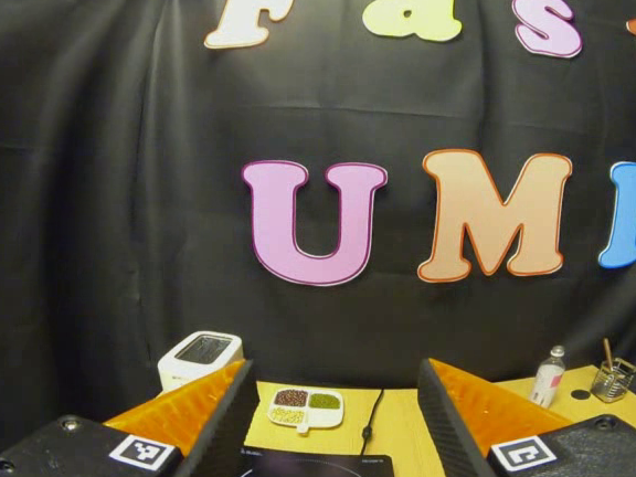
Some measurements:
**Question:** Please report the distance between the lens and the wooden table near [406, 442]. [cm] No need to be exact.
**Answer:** Roughly 56 cm.

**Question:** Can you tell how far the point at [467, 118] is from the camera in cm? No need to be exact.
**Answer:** Roughly 63 cm.

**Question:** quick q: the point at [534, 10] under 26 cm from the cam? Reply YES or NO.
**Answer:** NO.

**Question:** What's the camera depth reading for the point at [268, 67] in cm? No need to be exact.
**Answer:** Roughly 69 cm.

